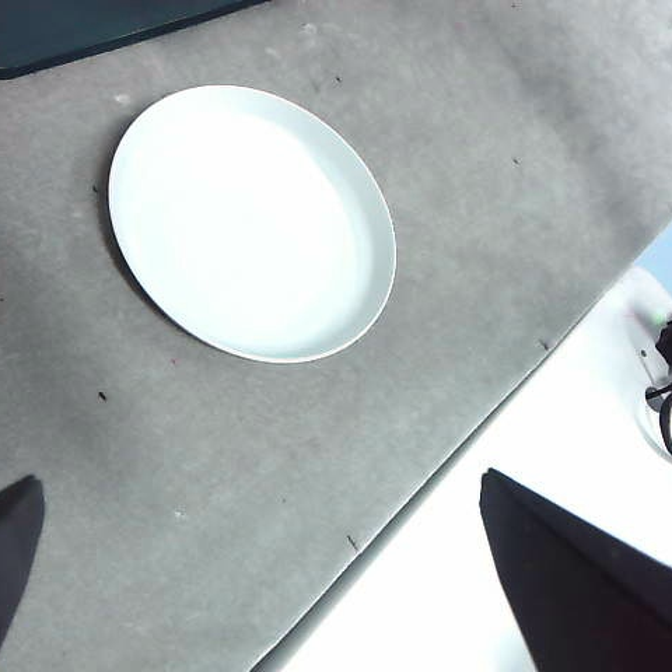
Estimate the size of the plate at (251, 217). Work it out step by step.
Physical span ≈ 18.8 cm
Opposite edges: (142, 114), (361, 333)
Apparent span = √((361 − 142)² + (333 − 114)²) = 310 px
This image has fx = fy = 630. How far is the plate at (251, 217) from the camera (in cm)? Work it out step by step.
Distance = focal length × physical span ÷ apparent span = 630 × 18.8 ÷ 310 = 38.2 cm
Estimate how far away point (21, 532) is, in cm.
11.2
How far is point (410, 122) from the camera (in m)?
0.495
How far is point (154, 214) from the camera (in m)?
0.373
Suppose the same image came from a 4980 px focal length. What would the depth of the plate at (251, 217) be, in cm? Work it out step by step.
Distance = focal length × physical span ÷ apparent span = 4980 × 18.8 ÷ 310 = 302.0 cm
